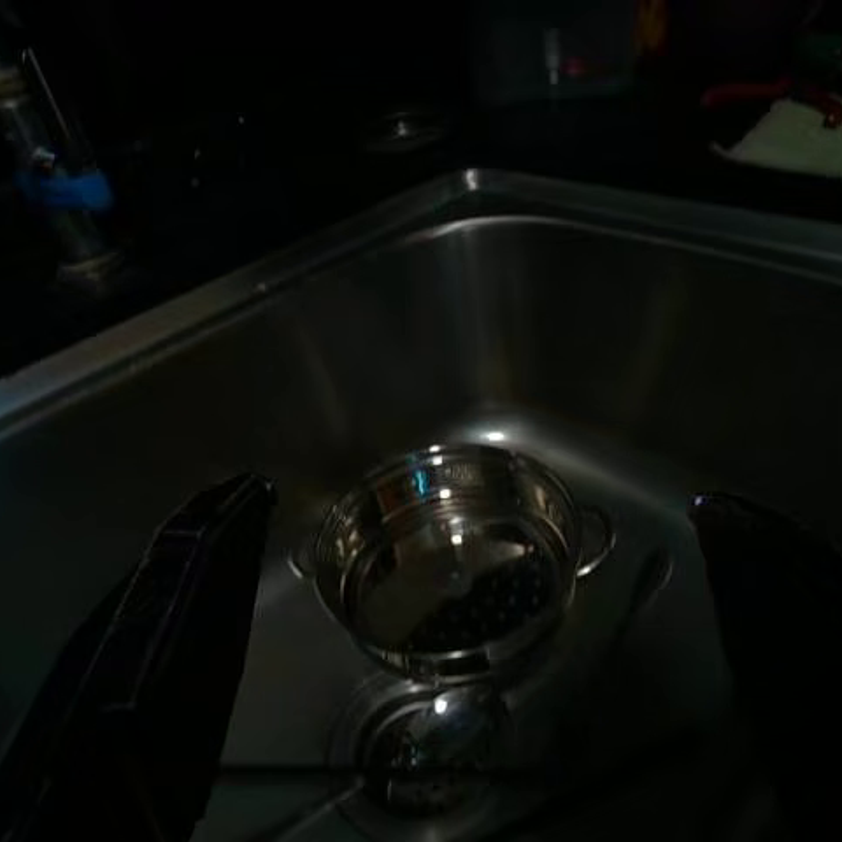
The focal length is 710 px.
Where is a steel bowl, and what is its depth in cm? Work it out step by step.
Position in the image: (446, 562)
Endpoints: (371, 655), (533, 459)
Span in pixels = √((533 − 371)² + (655 − 459)²) = 254 px
Physical span ≈ 16.6 cm
Depth = focal length × physical span ÷ span in pixels = 710 × 16.6 ÷ 254 = 46.4 cm
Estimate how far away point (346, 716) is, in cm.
42.5
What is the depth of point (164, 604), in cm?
7.5
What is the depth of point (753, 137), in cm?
44.4
